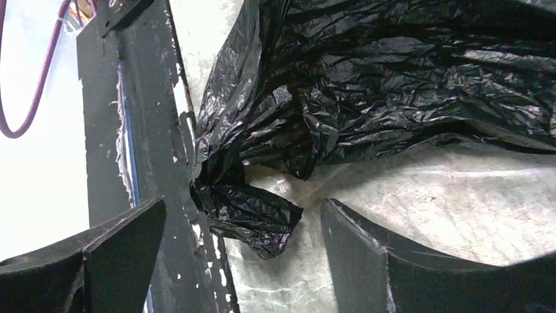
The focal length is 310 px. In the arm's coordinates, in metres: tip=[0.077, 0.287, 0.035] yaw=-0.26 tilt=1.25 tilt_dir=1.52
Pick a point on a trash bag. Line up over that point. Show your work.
Trash bag: at (354, 76)
Going straight down, the gripper lands at: (243, 205)
Gap right in the image ≈ 0.056 m
Gap up in the image ≈ 0.055 m
Image right, in the arm's axes = (cos(yaw), sin(yaw)) = (cos(-0.26), sin(-0.26)) = (0.966, -0.257)
Image up, in the arm's axes = (-sin(yaw), cos(yaw)) = (0.257, 0.966)
Move = gap right · image right + gap up · image up = 0.056 · (0.966, -0.257) + 0.055 · (0.257, 0.966) = (0.068, 0.039) m
New position = tip + move = (0.077, 0.287) + (0.068, 0.039) = (0.145, 0.326) m
Distance to move = √(0.068² + 0.039²) = 0.078 m
Lined up to begin with (within 0.02 m)? 0.078 ≥ 0.02, so no
